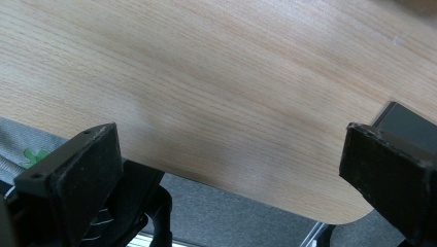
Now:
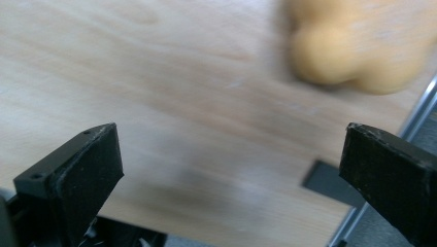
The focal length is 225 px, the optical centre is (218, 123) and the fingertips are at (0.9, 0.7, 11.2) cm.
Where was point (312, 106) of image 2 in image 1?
[396, 35]
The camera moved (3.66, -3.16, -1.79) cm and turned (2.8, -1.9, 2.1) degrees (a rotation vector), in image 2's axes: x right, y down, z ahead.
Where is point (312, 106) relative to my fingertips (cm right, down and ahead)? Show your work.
Same point in image 1: (396, 35)
Lens distortion: small
With the camera's turn undone = (396, 35) rotated by (-2.8, 1.9, -2.1) degrees = (402, 39)
Shift in x = 402 - 312 = 90 px
Pixels from centre = 402 - 218 = 184 px
Depth = (focal length × move right - pixels from centre × move ahead) / shift = (225 × 3.66 - 184 × (-1.79)) / 90 = (823.5 - (-329.36)) / 90 = 1152.86 / 90 = 12.8 cm
Right of the camera = (x - centre x) × depth / focal length = (312 - 218) × 12.8 / 225 = 5.3 cm
Down from the camera = (y - centre y) × depth / focal length = (106 - 123) × 12.8 / 225 = -1.0 cm
From the fingertips = (right, down, depth) - fingertips = (5.3, -1.0, 12.8) - (0.9, 0.7, 11.2) = (4.4, -1.7, 1.6) cm
Between the fingers? no
